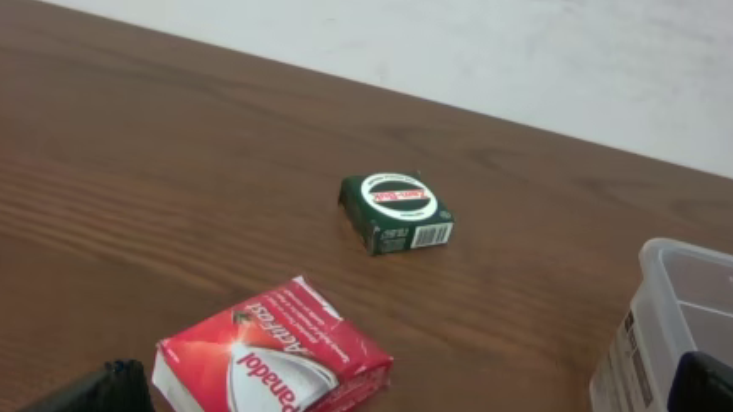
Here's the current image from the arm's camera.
**Question:** dist the point at (335,262) to the point at (271,330)? [cm] Just the number.
**Answer:** 10.8

**Question:** Could you estimate how far the point at (732,225) is from the camera? [cm] Just the number.
**Answer:** 51.5

**Question:** Say the depth of the point at (342,220). [cm] Just the number.
**Answer:** 40.3

**Question:** is the point at (19,19) behind the point at (271,330) depth-wise
True or false?
**Answer:** True

**Question:** What distance is the point at (564,144) from the camera at? [cm] Just the number.
**Answer:** 58.7

**Question:** Give me the range from the camera to the point at (598,115). [cm] Just the number.
**Answer:** 58.9

**Question:** Find the depth of the point at (335,262). [cm] Just the number.
**Answer:** 36.6

